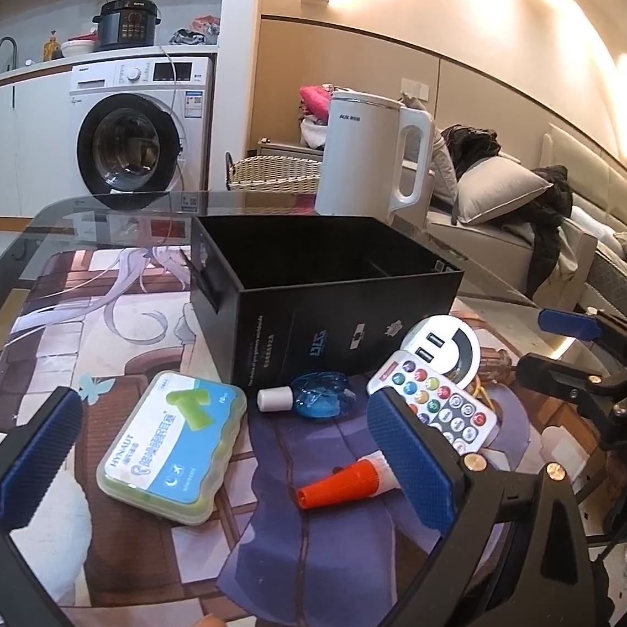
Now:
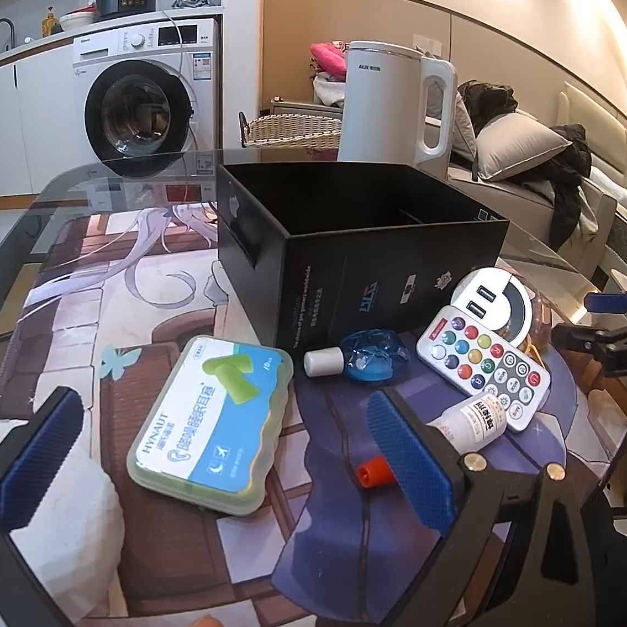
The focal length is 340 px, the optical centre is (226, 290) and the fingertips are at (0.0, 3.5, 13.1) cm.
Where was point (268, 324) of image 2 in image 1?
[226, 364]
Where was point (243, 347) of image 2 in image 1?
[203, 383]
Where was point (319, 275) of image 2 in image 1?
[270, 324]
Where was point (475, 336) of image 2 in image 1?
[424, 378]
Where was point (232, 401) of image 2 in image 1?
[188, 428]
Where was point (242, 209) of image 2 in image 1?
[210, 259]
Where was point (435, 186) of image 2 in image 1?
[397, 239]
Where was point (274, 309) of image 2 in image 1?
[231, 351]
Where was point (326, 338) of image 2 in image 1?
[278, 378]
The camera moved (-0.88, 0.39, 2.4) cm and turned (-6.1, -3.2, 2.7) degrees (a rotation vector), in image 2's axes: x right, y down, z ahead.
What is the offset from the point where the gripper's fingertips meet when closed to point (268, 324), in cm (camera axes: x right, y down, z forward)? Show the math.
In image 1: (226, 364)
Lens distortion: small
Corrected for the turn = (226, 364) rotated by (6.1, 3.2, -2.7) degrees = (247, 326)
Shift in x = 247 − 268 = -21 px
Pixels from centre = 247 − 226 = 21 px
Depth = (focal length × move right − pixels from centre × move ahead) / shift = (340 × (-0.88) − 21 × 2.4) / (-21) = (-299.2 − 50.4) / (-21) = -349.6 / (-21) = 16.6 cm
Right of the camera = (x − centre x) × depth / focal length = (268 − 226) × 16.6 / 340 = 2.1 cm
Down from the camera = (y − centre y) × depth / focal length = (324 − 290) × 16.6 / 340 = 1.7 cm
From the fingertips = (right, down, depth) − fingertips = (2.1, 1.7, 16.6) − (0.0, 3.5, 13.1) = (2.1, -1.8, 3.5) cm
Between the fingers? no
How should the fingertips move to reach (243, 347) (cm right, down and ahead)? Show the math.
In image 1: (203, 383)
Lens distortion: too large to triangulate
Estimated depth ≈ 16.1 cm
Right of the camera = (x − centre x) × depth / focal length = (243 − 226) × 16.1 / 340 = 0.8 cm
Down from the camera = (y − centre y) × depth / focal length = (347 − 290) × 16.1 / 340 = 2.7 cm
From the fingertips = (right, down, depth) − fingertips = (0.8, 2.7, 16.1) − (0.0, 3.5, 13.1) = (0.8, -0.8, 3.0) cm
Between the fingers? no
